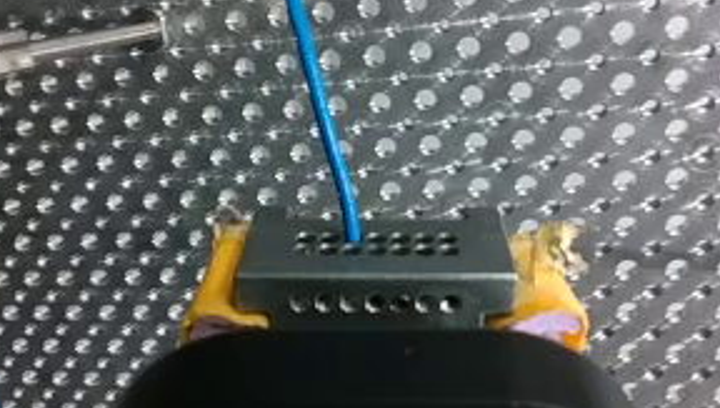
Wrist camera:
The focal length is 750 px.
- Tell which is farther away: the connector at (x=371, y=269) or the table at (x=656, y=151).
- the table
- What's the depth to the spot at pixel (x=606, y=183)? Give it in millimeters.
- 314 millimeters
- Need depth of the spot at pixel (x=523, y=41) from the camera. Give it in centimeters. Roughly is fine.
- 30 centimeters
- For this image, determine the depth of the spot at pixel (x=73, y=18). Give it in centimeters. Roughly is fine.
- 35 centimeters
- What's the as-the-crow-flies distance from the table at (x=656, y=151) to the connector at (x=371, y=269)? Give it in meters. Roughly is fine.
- 0.23 meters
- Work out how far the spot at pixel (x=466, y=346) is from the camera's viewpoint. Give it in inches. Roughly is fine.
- 3 inches
